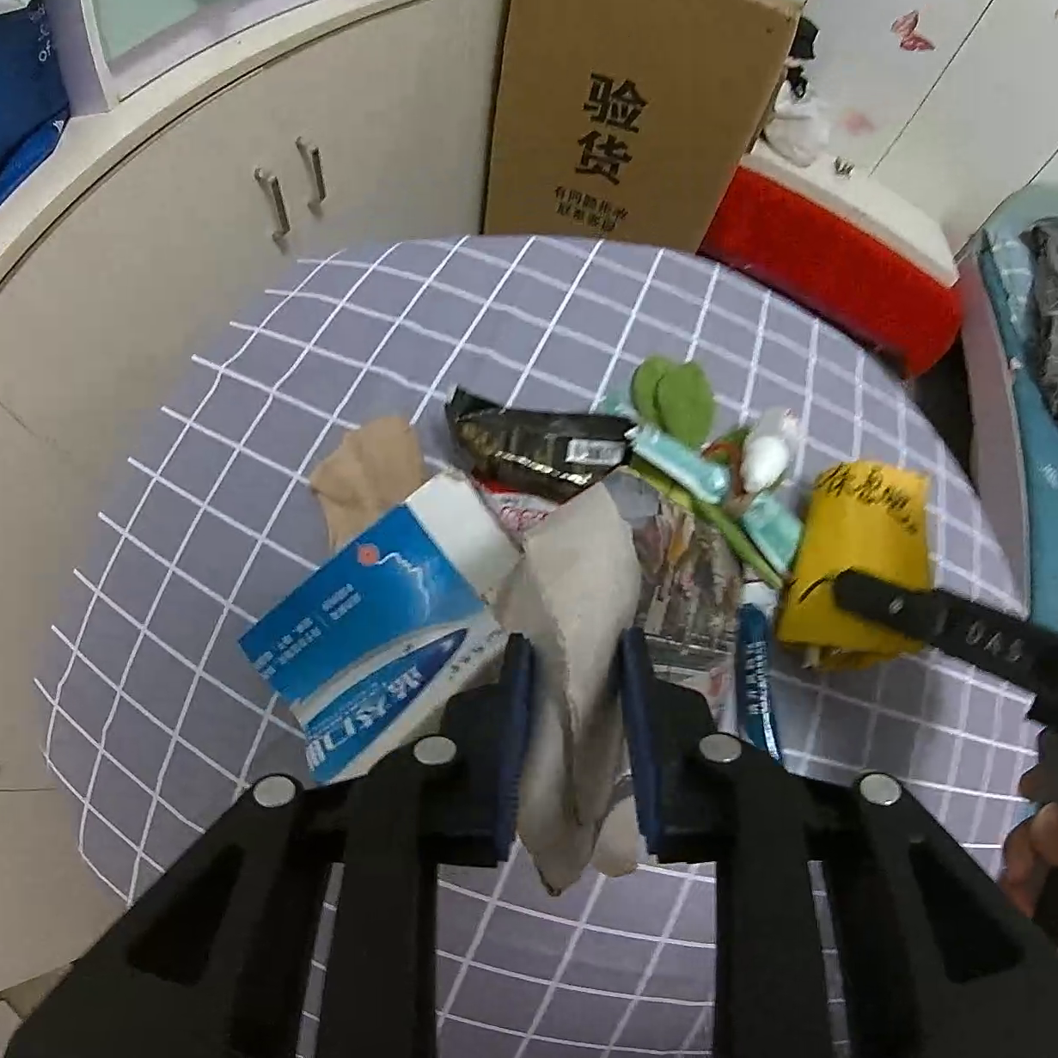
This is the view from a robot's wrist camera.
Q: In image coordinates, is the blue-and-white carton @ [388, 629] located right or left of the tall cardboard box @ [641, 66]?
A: left
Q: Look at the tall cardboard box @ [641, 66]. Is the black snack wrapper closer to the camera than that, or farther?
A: closer
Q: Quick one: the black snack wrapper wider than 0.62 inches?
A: yes
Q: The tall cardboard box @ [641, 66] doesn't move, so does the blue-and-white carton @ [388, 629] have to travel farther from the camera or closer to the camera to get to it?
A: farther
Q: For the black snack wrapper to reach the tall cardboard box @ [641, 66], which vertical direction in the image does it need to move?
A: up
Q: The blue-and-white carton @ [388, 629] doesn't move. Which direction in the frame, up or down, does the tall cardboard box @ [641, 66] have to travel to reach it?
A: down
